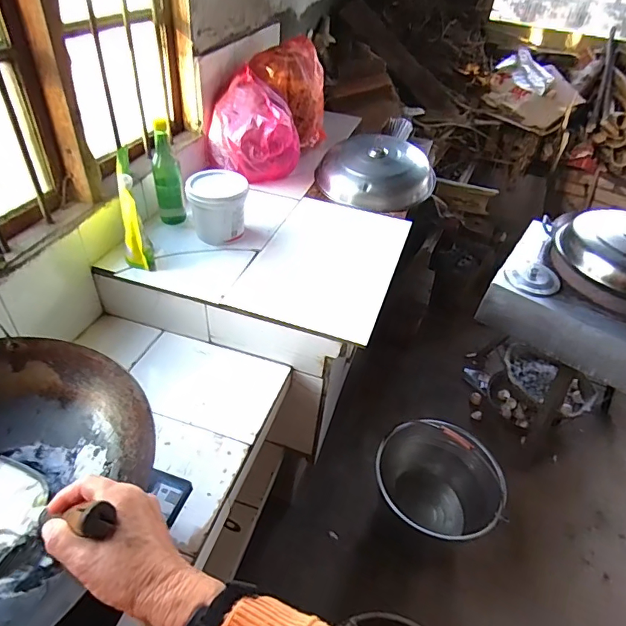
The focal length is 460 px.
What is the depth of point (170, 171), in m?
1.025
